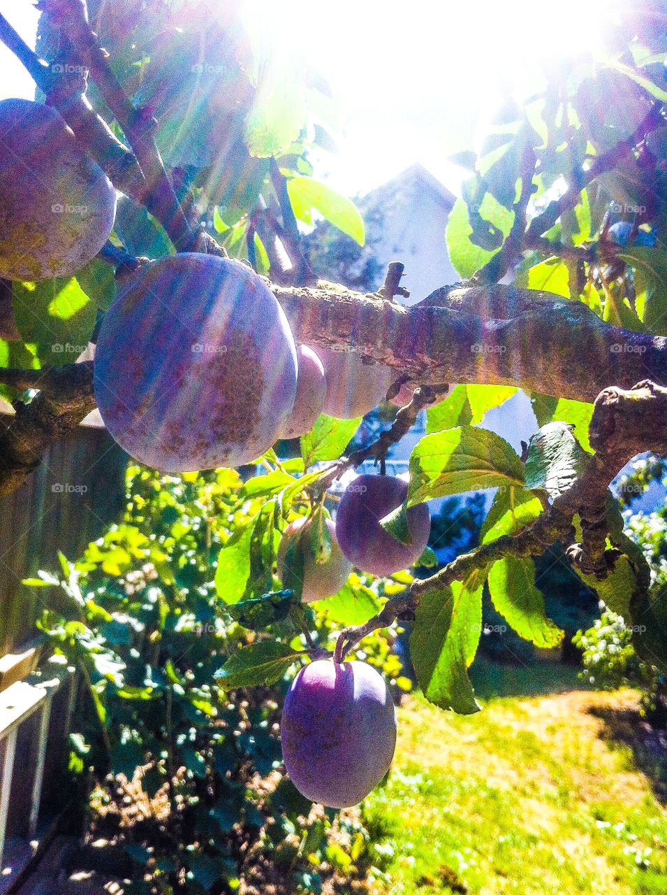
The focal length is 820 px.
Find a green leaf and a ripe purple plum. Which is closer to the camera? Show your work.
Green leaf: pixel (447, 645), depth ~ 27.8 cm
Ripe purple plum: pixel (195, 365), depth ~ 21.0 cm
Compare the depths: 21.0 < 27.8
Closer to the camera: ripe purple plum
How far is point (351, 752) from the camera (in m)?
0.275
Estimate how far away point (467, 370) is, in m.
0.239
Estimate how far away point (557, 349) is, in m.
0.229
